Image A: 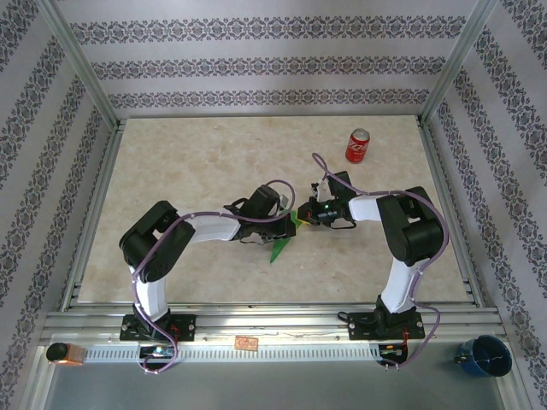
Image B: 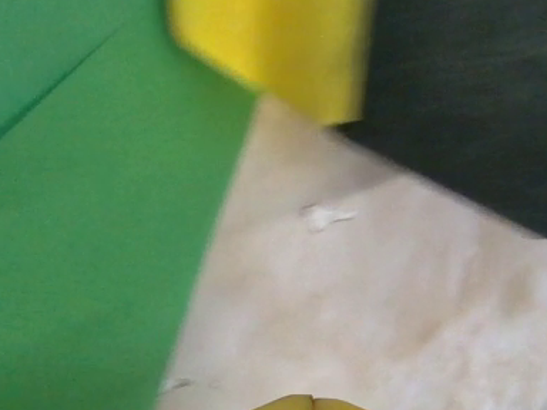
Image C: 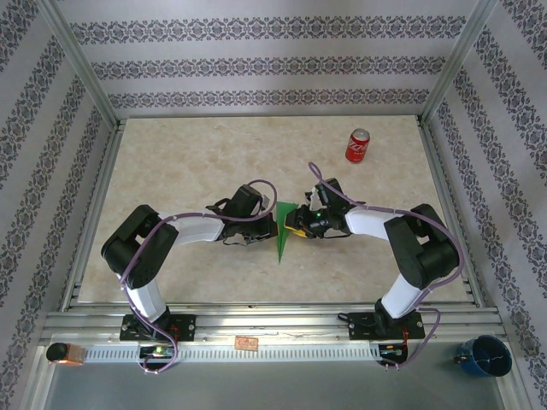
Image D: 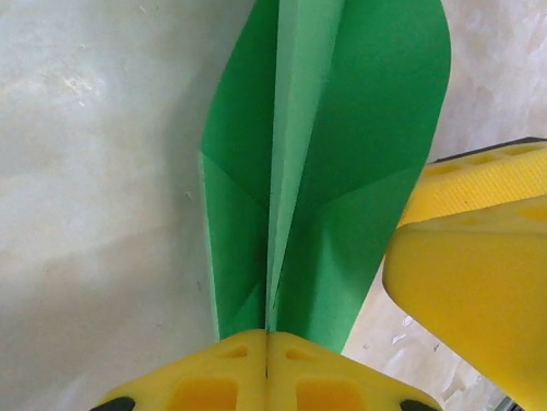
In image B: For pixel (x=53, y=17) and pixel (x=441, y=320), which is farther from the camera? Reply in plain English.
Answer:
Pixel (x=441, y=320) is farther.
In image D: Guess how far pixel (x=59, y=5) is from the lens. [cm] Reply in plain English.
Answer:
About 7.5 cm.
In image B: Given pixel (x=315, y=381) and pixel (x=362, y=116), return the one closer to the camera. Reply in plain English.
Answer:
The nearer one is pixel (x=362, y=116).
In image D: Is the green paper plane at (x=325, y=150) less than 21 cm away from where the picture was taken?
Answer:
yes
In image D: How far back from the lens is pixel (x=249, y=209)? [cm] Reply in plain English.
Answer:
Close to 10.6 cm.
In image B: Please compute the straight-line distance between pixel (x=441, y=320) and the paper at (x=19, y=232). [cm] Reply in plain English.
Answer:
Roughly 13.2 cm.
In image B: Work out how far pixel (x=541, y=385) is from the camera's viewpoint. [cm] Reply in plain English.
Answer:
24.6 cm from the camera.
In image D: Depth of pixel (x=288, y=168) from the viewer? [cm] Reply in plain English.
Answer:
9.3 cm.
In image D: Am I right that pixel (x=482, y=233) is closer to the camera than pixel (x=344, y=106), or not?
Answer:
yes
